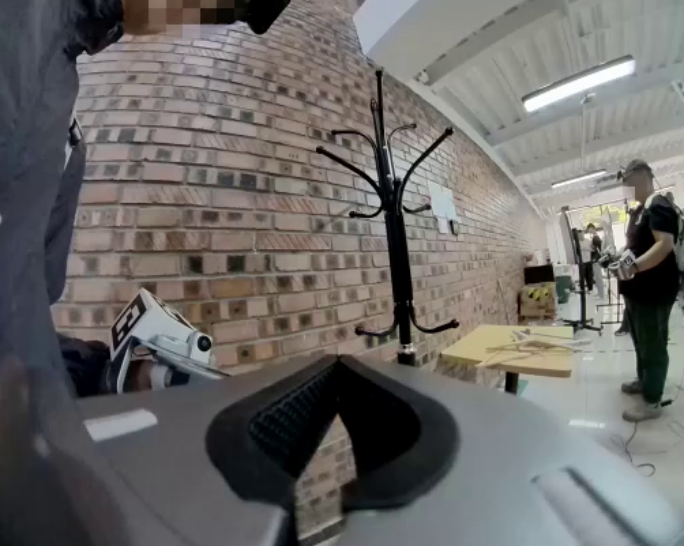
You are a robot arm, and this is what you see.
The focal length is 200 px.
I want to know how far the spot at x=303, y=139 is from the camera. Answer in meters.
0.64
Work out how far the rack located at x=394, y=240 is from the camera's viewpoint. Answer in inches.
20
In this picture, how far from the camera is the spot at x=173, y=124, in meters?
0.40
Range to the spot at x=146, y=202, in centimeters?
38
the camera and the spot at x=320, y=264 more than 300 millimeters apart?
Yep.
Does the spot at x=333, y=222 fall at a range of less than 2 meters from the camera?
Yep.
